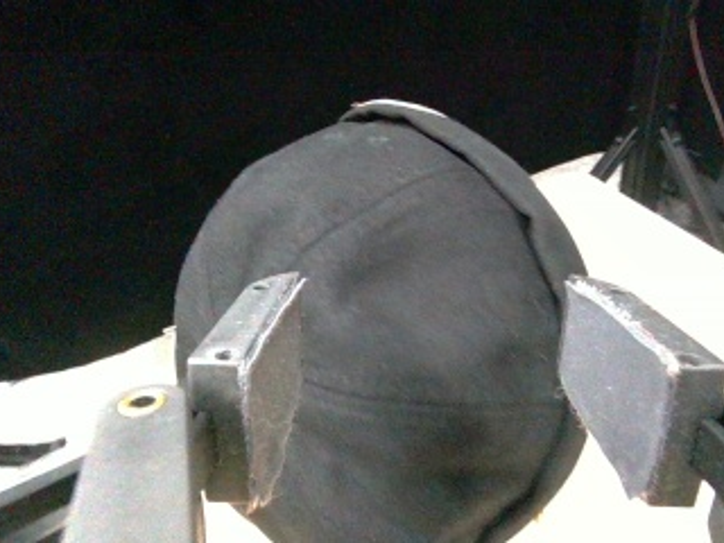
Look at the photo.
Estimate the true distance between the spot at column 311, row 498 and the spot at column 403, row 281. No need to be exact. Approx. 8 centimetres.
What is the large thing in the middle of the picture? It looks like a dark grey or black fabric cap with seams running across it.
From the camera, how far is the spot at column 354, row 89? No need to be exact. Approx. 106 centimetres.
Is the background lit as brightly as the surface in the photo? No, the background is mostly very dark while the pale surface is brightly lit.
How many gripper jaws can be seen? Two jaws
Say how far the spot at column 39, row 406 is from the spot at column 57, row 446. No need to be exact. Approx. 17 centimetres.
does the camera sit more than 30 centimetres from the spot at column 403, row 281 No.
